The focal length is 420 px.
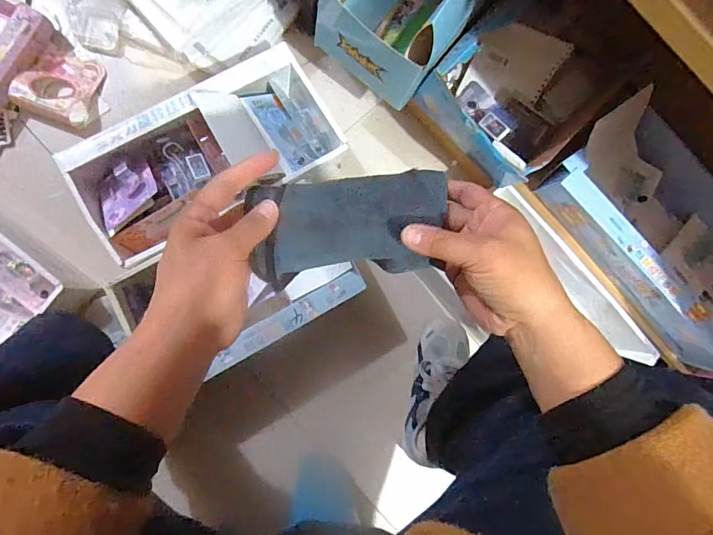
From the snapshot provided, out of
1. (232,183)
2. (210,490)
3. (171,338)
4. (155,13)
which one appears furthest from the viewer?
(210,490)

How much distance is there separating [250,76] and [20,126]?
0.403 m

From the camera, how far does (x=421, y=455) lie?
664 millimetres

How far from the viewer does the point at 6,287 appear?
23.41 inches

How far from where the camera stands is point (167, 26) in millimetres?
605

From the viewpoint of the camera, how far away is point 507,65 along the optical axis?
2.112 feet

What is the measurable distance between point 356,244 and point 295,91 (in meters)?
0.492

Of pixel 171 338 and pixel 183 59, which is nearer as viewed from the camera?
pixel 171 338

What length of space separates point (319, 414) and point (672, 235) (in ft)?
2.141

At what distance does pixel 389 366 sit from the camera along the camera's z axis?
2.493 feet

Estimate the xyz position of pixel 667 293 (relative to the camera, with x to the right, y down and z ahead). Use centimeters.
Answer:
(43.7, 3.6, 60.8)

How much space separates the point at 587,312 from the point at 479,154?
0.355 m

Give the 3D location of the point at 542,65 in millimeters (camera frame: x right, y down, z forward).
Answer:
(288, -313, 651)

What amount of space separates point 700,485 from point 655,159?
568 mm

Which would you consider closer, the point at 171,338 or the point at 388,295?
the point at 171,338

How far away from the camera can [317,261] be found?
317 millimetres

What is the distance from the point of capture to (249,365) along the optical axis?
2.326 ft

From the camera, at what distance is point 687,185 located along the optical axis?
2.171ft

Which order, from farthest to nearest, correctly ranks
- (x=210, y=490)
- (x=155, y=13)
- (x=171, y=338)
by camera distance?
(x=210, y=490), (x=155, y=13), (x=171, y=338)

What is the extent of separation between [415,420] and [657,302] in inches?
15.86

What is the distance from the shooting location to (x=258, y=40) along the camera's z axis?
28.16 inches

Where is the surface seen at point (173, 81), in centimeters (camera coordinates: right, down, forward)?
(-32.4, -32.7, 71.9)

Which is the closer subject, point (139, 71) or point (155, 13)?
point (155, 13)
